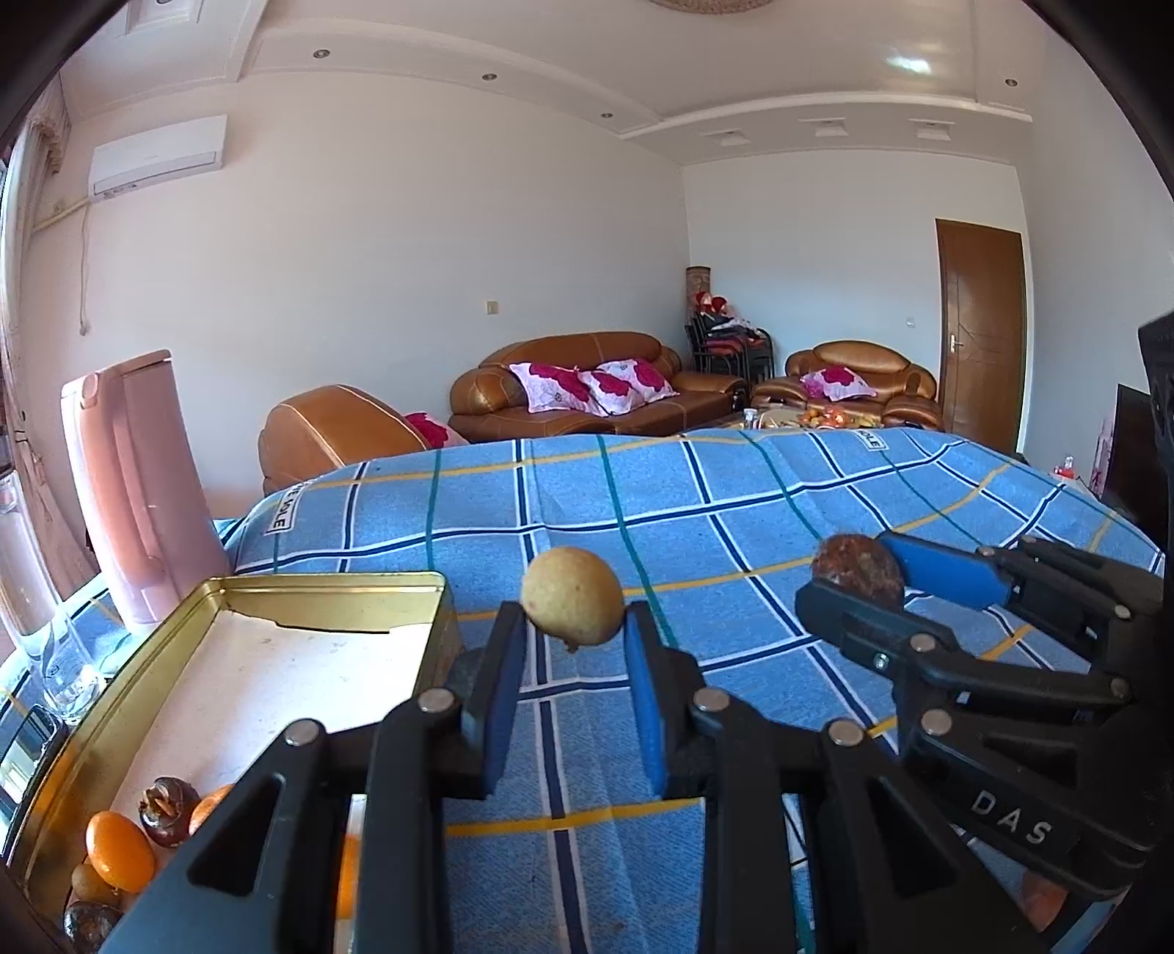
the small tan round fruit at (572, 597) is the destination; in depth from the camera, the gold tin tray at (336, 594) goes closer
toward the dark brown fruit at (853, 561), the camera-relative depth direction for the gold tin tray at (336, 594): closer
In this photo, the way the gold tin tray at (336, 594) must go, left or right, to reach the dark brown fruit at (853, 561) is right.
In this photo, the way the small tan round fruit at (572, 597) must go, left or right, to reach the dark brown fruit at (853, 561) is right.
